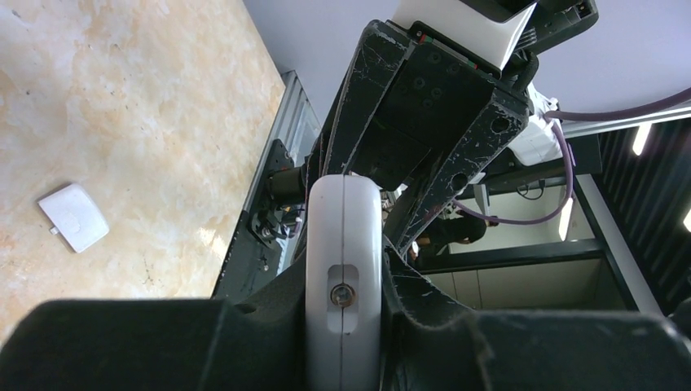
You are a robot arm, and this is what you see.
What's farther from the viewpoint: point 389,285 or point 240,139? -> Point 240,139.
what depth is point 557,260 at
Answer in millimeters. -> 3986 mm.
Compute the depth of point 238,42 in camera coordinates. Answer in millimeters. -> 570 mm.
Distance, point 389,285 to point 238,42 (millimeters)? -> 580 mm.
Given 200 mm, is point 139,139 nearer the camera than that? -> No.
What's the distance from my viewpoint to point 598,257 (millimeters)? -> 3911 mm.
